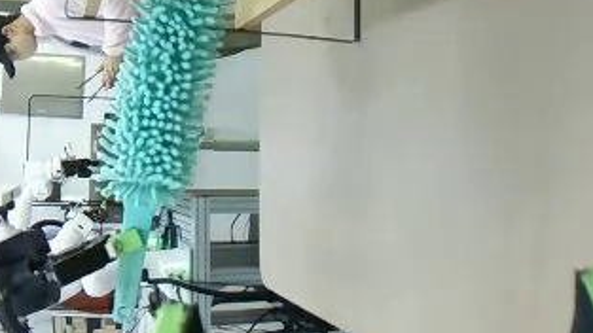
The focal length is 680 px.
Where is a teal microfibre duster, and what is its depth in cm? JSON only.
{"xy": [150, 139], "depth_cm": 70.7}
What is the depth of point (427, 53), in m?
0.710
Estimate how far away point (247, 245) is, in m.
2.628
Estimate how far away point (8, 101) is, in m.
5.145
